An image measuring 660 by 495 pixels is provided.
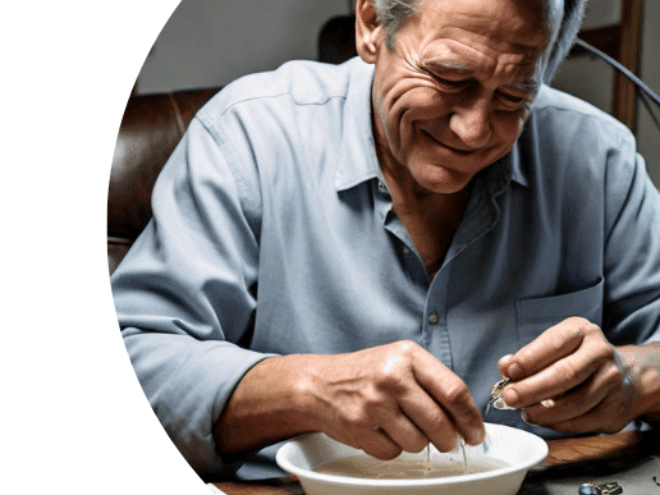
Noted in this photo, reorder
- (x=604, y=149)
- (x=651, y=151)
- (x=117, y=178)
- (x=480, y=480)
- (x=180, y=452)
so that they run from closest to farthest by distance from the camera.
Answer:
(x=480, y=480) → (x=180, y=452) → (x=604, y=149) → (x=117, y=178) → (x=651, y=151)

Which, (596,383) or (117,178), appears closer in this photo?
(596,383)

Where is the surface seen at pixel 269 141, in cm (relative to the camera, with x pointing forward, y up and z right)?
(94, 10, -6)

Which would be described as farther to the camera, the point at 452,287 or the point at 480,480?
the point at 452,287

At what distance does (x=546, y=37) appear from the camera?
32.2 inches

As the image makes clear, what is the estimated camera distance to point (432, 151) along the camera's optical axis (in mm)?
867

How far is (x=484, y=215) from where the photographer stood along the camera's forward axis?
36.7 inches

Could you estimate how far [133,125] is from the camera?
49.6 inches

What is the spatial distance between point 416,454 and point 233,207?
28 centimetres

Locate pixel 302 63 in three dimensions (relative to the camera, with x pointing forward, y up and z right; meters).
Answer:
(1.01, 0.19, -0.03)

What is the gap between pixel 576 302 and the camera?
94 centimetres

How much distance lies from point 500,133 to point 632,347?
0.23m

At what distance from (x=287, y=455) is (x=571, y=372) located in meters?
0.23

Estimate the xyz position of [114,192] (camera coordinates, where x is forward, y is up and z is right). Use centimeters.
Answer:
(124, 7, -26)

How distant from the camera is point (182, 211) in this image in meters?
0.91

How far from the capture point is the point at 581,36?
1277 millimetres

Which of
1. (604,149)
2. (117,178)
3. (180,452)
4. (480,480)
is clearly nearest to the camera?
(480,480)

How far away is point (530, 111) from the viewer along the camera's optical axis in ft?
2.82

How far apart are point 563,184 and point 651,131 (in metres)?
0.64

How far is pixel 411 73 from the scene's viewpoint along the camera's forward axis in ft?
2.75

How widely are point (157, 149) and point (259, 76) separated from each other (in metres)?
0.30

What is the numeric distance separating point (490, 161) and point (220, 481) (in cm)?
36

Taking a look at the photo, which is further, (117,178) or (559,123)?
(117,178)
